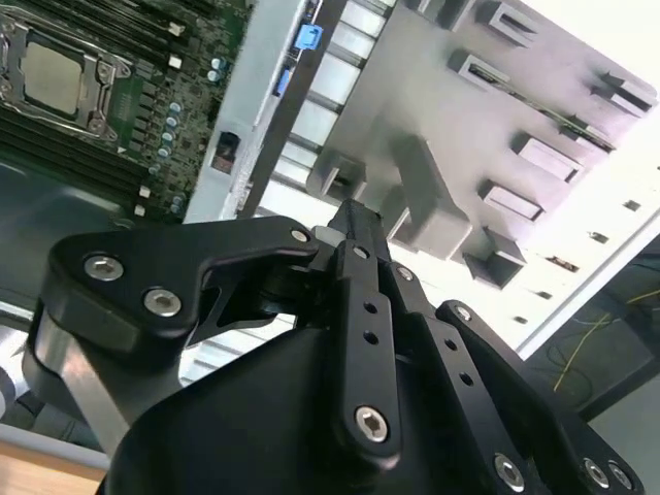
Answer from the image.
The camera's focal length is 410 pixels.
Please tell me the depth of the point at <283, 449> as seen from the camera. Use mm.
63 millimeters
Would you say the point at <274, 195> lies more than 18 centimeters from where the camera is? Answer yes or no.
yes
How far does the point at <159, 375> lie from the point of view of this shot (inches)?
2.9 inches
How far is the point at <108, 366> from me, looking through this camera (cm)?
7.0 centimeters
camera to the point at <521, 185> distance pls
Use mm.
360 millimeters
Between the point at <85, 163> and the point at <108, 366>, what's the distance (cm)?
34.2 centimeters
